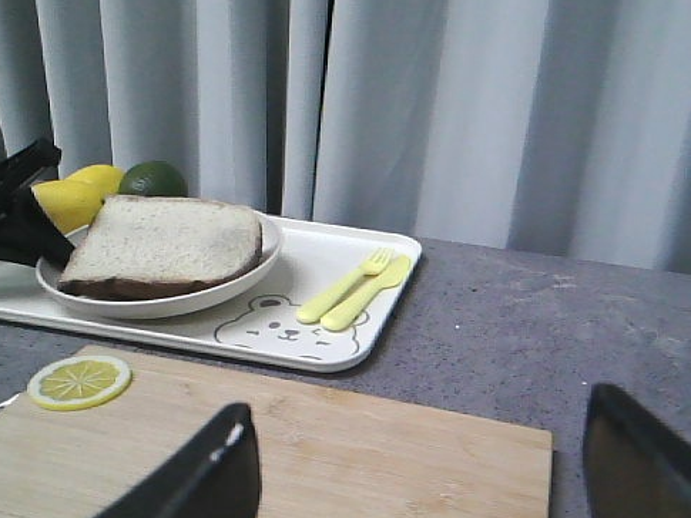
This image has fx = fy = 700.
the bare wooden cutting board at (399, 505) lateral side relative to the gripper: left
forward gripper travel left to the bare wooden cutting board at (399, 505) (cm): 20.4
